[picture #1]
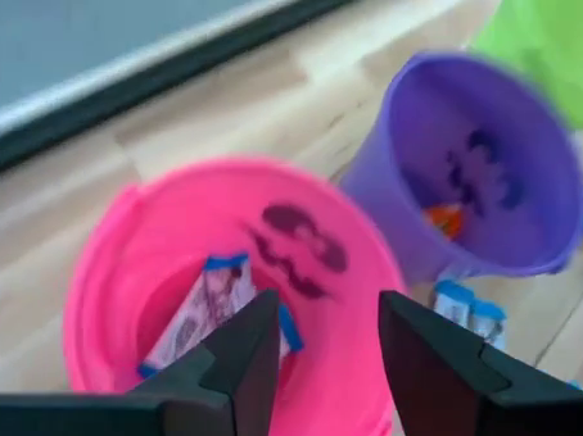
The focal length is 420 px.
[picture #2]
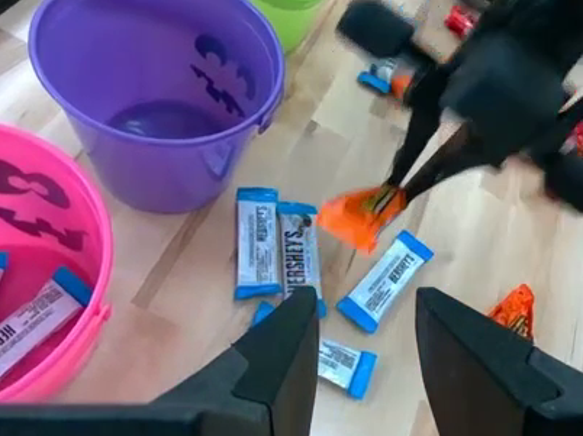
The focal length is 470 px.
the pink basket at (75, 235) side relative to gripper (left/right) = left
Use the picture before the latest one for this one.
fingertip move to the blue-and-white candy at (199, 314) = left: 6.9 cm, then down: 8.1 cm, then forward: 13.2 cm
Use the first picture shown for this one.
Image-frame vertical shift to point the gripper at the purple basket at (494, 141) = up
